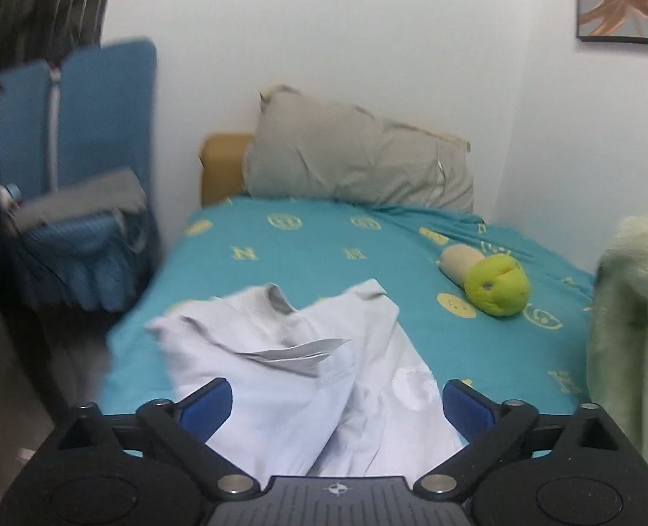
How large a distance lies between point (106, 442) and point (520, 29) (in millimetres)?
1570

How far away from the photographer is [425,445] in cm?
24.7

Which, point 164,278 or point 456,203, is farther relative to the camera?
point 456,203

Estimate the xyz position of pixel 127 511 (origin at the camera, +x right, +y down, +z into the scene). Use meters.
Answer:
(-0.035, 0.042, 0.041)

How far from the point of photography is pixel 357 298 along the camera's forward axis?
0.390 m

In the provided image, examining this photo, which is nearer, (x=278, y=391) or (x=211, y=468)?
(x=211, y=468)

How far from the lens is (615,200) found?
2.356 feet

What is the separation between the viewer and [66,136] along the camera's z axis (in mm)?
846

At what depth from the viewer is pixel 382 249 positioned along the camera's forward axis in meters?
0.697

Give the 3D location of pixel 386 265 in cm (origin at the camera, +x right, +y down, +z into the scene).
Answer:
(11.3, 0.3, 62.5)

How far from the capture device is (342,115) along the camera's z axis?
92.9 centimetres

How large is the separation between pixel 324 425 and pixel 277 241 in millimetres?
474

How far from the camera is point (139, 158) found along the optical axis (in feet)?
3.156

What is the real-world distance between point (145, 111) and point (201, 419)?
1109mm

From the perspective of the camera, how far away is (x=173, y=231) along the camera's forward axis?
1.110m

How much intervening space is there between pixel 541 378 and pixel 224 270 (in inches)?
19.65

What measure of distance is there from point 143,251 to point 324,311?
687 mm

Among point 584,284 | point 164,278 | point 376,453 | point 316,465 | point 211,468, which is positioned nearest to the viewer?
point 211,468

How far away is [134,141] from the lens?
0.937 meters

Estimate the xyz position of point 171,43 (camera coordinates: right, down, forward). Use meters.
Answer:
(-0.492, -0.721, 0.870)

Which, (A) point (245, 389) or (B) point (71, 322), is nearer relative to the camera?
(A) point (245, 389)

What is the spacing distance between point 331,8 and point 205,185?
0.705 m

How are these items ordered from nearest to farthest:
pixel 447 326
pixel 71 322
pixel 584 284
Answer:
pixel 447 326
pixel 584 284
pixel 71 322
